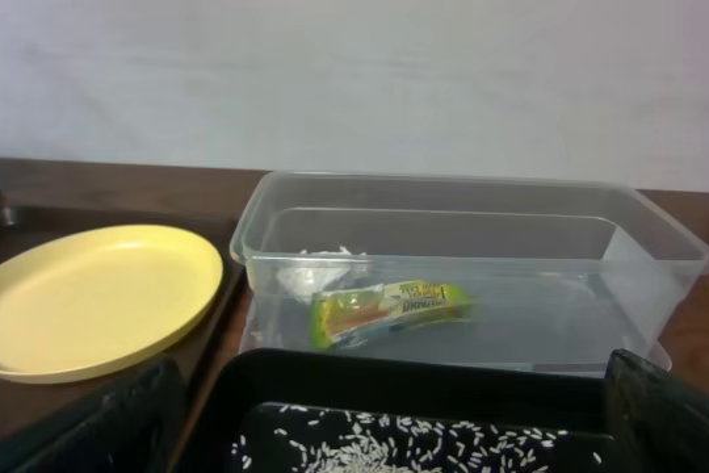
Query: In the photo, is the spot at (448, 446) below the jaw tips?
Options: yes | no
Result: yes
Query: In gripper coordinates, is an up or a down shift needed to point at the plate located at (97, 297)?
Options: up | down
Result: down
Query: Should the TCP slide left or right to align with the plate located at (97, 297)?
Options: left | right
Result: left
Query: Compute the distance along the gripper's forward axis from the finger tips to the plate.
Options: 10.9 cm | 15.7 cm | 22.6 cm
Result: 22.6 cm
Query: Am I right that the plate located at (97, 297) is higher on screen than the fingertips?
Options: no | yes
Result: yes
